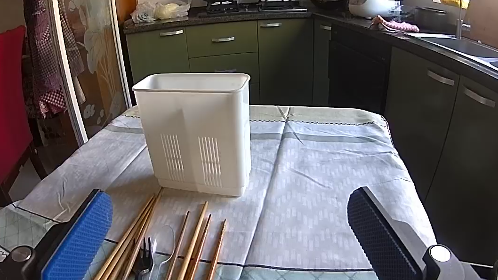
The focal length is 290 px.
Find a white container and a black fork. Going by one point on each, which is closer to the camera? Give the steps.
White container: at (193, 116), depth ≈ 34.3 cm
Black fork: at (143, 262), depth ≈ 28.8 cm
Compare the depths: 28.8 < 34.3
Closer: black fork
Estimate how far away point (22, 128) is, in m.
1.134
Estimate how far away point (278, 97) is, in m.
2.074
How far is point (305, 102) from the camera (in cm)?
210.8
